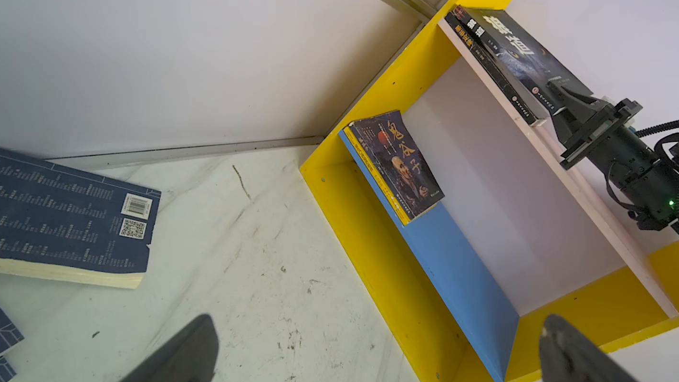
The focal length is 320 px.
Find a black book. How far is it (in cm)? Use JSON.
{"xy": [522, 54], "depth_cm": 50.6}
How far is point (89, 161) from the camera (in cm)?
43.9
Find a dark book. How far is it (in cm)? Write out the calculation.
Position in the image: (26, 216)
Opposite edges: (32, 276), (50, 162)
Apparent span = √((50 - 32)² + (276 - 162)²) = 115 px
True span ≈ 13.2 cm
Depth = focal length · true span / apparent span = 320 · 13.2 / 115 = 36.7 cm
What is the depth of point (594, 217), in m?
0.432
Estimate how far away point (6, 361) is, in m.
0.283
